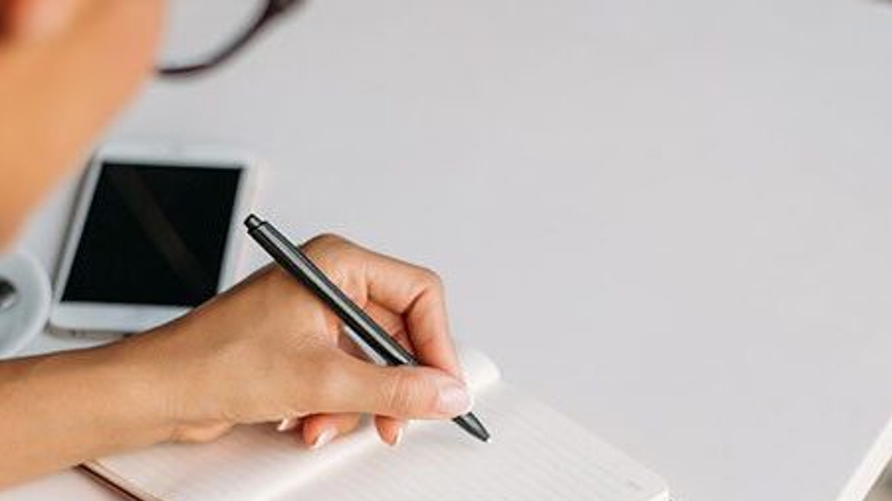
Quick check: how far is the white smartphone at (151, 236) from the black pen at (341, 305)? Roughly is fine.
Going straight from the white smartphone at (151, 236) to the black pen at (341, 305) covers 5 inches.

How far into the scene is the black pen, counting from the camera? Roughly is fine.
In this image, the depth of the black pen is roughly 42 inches.

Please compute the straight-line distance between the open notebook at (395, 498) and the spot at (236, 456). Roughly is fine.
The straight-line distance between the open notebook at (395, 498) and the spot at (236, 456) is 3 inches.

